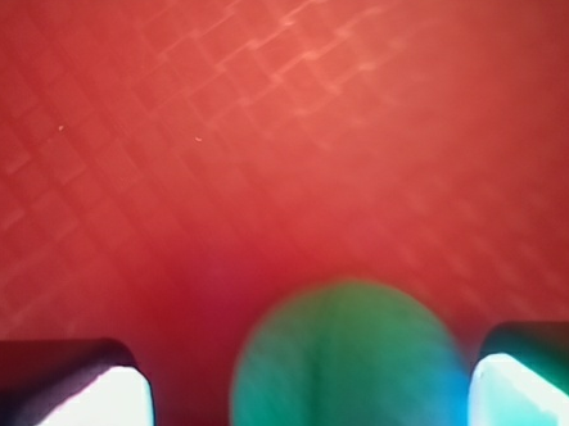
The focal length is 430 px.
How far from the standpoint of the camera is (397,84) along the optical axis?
0.093 metres

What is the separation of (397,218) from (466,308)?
0.088 ft

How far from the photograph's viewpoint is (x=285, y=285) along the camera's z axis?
0.093 metres

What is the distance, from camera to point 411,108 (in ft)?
0.305

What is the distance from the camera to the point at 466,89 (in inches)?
3.67

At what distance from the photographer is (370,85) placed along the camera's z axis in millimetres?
92

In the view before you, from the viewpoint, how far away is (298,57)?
91mm

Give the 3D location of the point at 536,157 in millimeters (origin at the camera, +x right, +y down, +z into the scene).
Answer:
(58, -13, 95)

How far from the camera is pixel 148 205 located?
0.091 m

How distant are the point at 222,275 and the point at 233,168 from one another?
0.023 meters

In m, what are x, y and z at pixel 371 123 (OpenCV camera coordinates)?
(0.019, -0.020, 0.093)

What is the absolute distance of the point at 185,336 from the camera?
9.3cm

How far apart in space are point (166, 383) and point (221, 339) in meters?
0.016

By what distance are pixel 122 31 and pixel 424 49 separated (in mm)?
66

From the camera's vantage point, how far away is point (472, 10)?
0.304ft

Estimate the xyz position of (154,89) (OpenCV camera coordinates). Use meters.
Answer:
(-0.028, -0.026, 0.090)

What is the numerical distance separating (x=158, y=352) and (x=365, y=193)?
57 mm

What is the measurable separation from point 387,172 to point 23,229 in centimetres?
8.0
